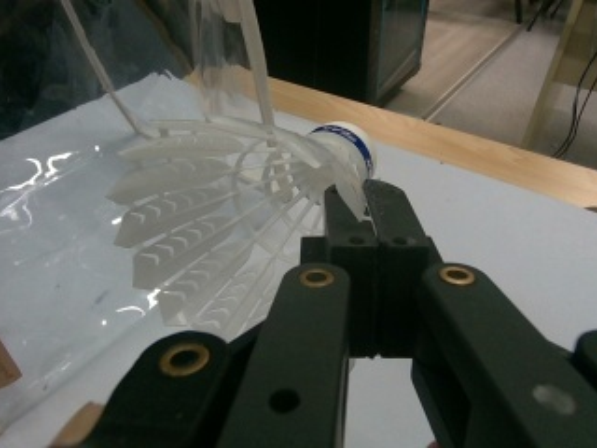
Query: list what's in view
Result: A shuttlecock, black gripper fingers, clear plastic, a white tabletop with a wooden edge, and some dark cables in the background.
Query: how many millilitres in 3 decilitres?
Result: 3 decilitres is 300 millilitres.
Query: how far behind the spot at (342, 279), depth-wise, is the spot at (368, 47)? Roughly is fine.
Result: 137cm more distance.
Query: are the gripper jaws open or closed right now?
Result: The jaws look closed or very nearly closed.
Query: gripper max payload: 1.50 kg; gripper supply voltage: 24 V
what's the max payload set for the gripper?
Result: The gripper's max payload is 1.50 kg.
Query: Give me the depth of the feathers at (208, 232). Roughly is fine.
Result: Its depth is about 16cm.
Query: between the spot at (293, 168) and the spot at (27, 172) which is further from camera
Result: The spot at (27, 172) is further away.
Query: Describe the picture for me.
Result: A black robot gripper is reaching in at a white shuttlecock that lies on its side on a table, with clear plastic around it and a room behind.
